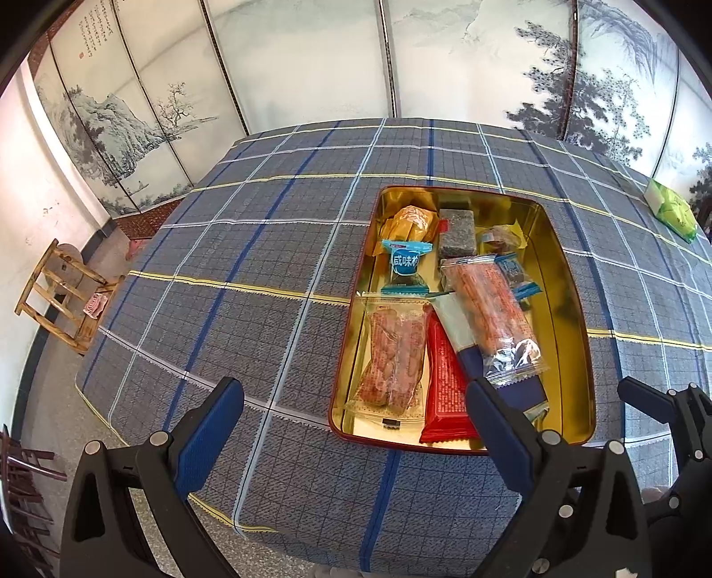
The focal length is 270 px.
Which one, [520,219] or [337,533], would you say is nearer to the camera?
[337,533]

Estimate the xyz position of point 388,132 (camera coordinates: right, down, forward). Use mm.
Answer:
(67, -334, 462)

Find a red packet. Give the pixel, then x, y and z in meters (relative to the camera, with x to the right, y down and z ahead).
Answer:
[445,392], at (0.064, 0.063, 0.177)

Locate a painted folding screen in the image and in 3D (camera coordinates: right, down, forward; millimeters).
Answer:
(311, 67), at (-120, -653, 548)

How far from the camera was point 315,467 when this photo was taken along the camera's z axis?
17.1cm

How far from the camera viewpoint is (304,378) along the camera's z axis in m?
0.21

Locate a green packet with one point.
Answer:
(673, 209)

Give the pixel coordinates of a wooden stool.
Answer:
(62, 293)

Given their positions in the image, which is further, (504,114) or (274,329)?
(504,114)

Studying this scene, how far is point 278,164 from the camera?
0.44 m

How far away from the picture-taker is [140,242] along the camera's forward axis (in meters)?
1.52

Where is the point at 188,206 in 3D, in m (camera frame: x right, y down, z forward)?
(-0.313, -0.180, 0.425)

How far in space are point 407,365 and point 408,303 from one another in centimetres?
5.5

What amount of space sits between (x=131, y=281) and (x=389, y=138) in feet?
1.70

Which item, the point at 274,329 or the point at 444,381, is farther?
the point at 274,329

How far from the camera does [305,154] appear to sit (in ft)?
1.47

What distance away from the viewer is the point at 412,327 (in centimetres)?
20.2

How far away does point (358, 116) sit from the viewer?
0.67 meters

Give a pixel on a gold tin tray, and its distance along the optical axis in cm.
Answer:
(569, 286), 17.2 cm

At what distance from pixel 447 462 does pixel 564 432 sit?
9.7 centimetres

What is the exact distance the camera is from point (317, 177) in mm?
386

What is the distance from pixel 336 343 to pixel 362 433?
80 millimetres
